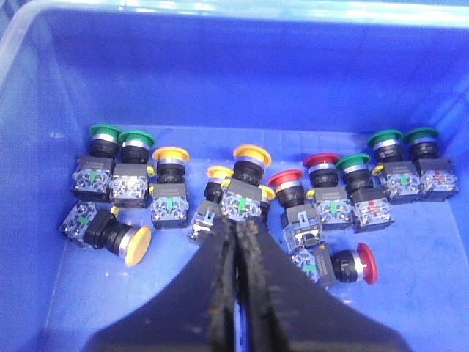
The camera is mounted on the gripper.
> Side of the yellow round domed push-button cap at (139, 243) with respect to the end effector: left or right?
left
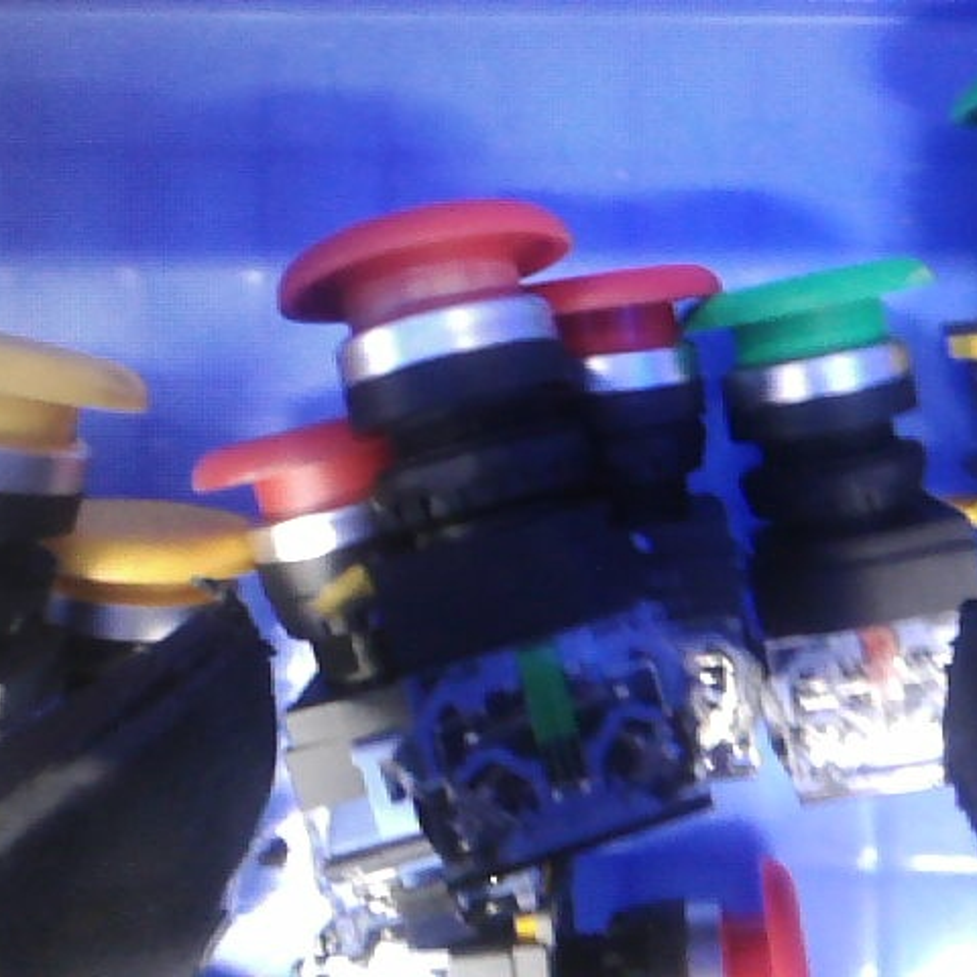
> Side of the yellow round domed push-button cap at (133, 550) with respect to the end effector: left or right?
left
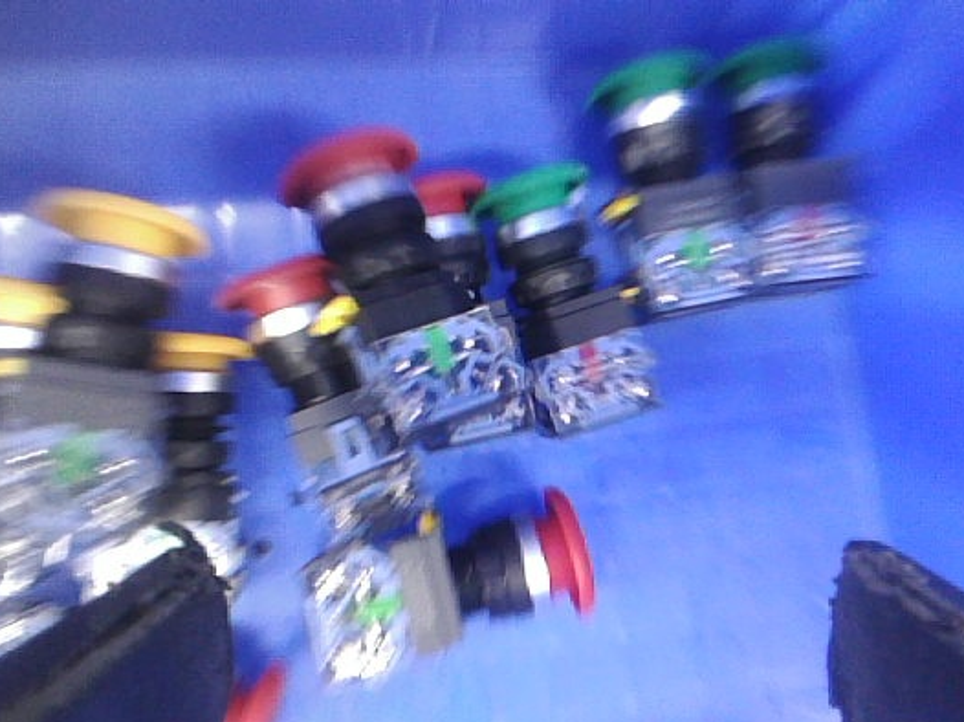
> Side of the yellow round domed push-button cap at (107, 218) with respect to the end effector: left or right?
left
